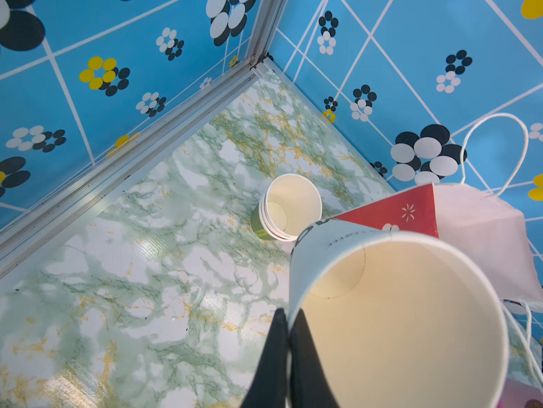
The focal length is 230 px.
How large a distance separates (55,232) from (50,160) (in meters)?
0.10

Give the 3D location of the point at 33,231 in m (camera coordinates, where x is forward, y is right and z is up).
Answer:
(0.359, -0.342, -0.036)

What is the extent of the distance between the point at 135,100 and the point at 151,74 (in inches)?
1.92

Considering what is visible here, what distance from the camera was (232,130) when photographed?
0.48 metres

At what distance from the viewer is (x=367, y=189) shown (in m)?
0.57

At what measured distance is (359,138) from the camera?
585 millimetres

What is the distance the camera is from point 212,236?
417 millimetres

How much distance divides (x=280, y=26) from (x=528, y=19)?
43.0 centimetres

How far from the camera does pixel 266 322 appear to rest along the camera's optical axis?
41.5 centimetres

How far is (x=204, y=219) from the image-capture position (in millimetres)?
419

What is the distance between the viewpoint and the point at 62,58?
24.6 cm

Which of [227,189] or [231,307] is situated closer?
[231,307]

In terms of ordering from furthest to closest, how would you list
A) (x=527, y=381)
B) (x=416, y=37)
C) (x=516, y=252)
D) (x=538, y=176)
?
(x=527, y=381)
(x=538, y=176)
(x=416, y=37)
(x=516, y=252)

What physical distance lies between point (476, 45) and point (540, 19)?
70 millimetres

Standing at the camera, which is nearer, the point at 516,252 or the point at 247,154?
the point at 516,252

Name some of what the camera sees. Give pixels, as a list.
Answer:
- cup [406, 336]

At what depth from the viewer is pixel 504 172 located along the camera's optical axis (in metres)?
0.43

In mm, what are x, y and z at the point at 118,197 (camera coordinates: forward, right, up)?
(389, -246, 12)
